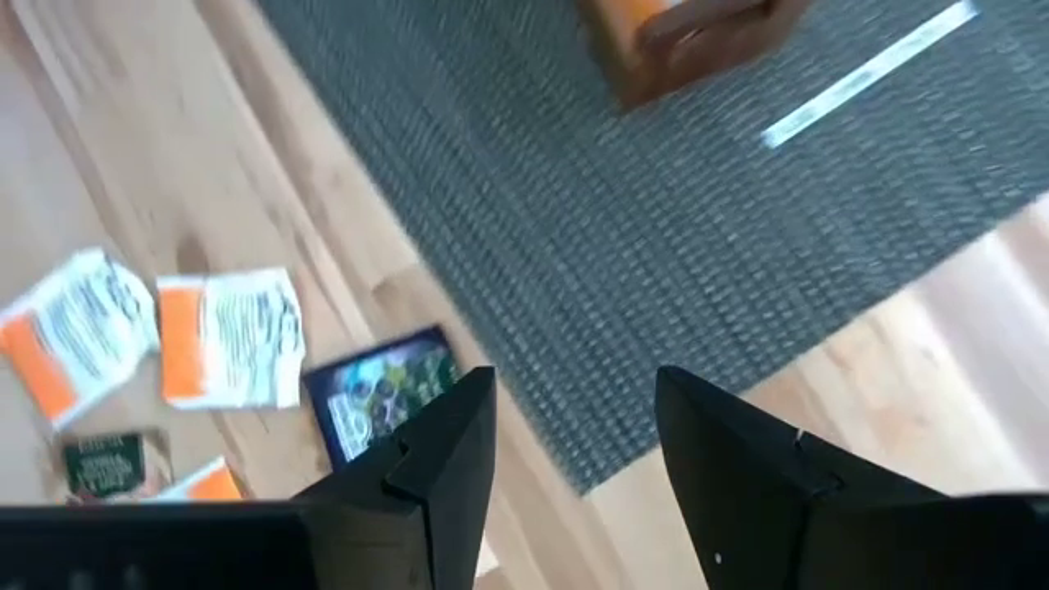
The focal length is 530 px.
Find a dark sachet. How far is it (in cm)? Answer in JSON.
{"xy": [389, 390], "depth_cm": 25.0}
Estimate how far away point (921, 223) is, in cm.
23.2
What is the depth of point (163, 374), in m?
0.262
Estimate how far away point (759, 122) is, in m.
0.241
